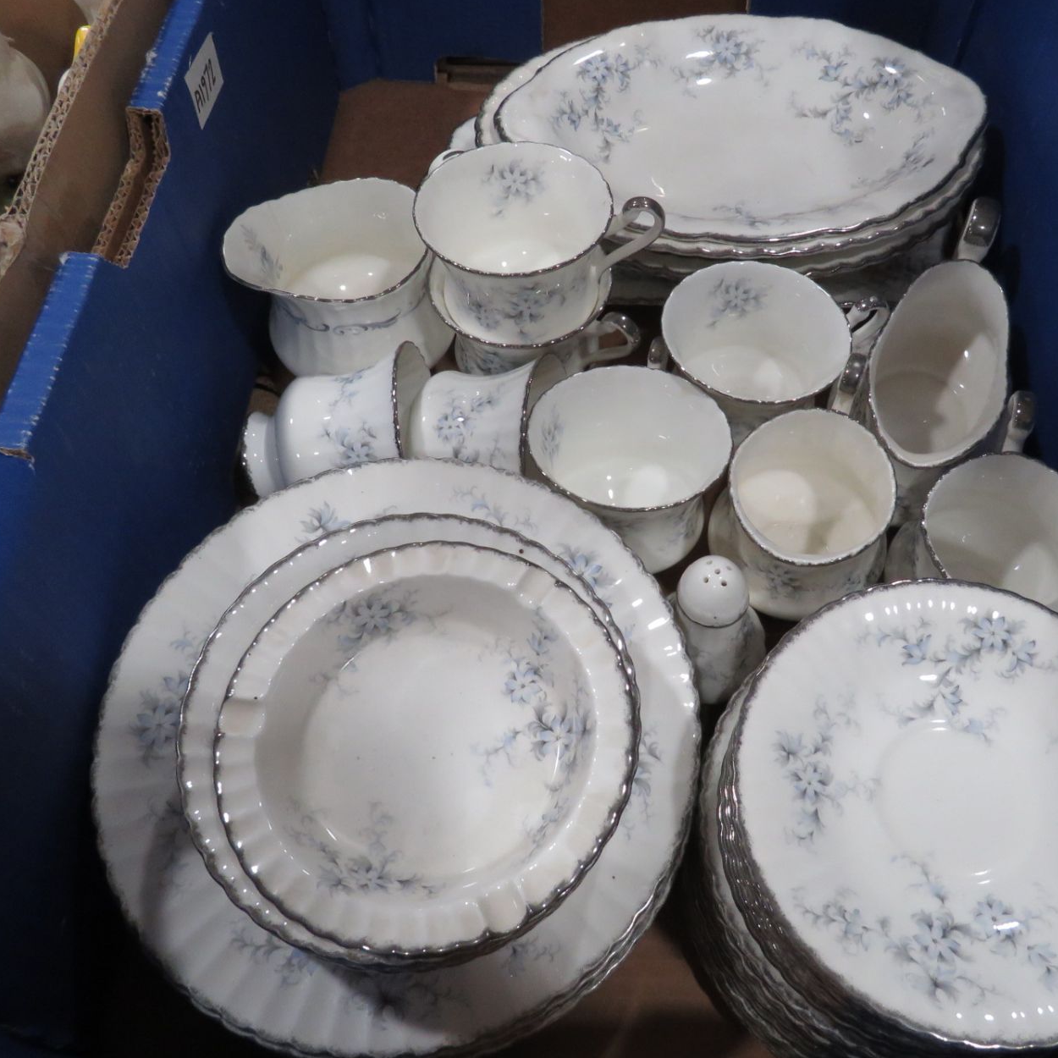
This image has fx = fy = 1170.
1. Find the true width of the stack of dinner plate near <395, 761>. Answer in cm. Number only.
26.8
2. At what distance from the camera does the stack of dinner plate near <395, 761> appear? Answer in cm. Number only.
50.0
